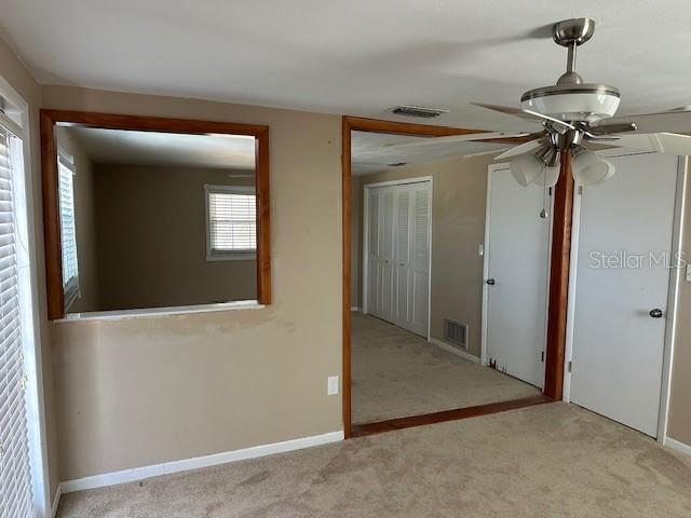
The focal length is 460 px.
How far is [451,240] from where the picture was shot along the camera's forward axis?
505 centimetres

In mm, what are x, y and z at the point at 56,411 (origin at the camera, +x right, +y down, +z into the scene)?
(-1525, 807, 2418)

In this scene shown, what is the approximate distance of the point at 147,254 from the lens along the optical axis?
5.96 m

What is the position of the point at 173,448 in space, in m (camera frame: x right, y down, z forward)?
(-1.00, 1.10, 2.65)

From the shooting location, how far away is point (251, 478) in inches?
102

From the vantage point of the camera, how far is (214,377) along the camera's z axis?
2699mm

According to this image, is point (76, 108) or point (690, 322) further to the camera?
point (690, 322)

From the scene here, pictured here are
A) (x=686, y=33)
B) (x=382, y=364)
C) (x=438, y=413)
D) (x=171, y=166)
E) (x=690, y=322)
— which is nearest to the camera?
(x=686, y=33)

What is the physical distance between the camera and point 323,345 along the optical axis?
2.96 meters

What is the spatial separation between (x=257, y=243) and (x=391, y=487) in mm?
1569

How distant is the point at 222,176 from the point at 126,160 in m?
1.19

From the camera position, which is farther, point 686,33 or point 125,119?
point 125,119

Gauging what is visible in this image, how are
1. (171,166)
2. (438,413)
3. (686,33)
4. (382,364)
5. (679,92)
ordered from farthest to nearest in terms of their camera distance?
(171,166) → (382,364) → (438,413) → (679,92) → (686,33)

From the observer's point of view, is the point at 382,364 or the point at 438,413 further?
the point at 382,364

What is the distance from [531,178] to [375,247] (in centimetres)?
511

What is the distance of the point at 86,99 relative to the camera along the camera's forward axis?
2342mm

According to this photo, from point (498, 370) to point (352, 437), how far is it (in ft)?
6.56

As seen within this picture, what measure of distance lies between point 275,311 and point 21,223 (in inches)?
53.9

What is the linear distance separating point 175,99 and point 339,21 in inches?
53.2

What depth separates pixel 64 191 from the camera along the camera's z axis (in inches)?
130

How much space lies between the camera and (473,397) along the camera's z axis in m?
3.80

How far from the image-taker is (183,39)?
1683 mm

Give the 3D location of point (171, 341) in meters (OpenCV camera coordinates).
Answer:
(-0.99, 0.47, 2.60)
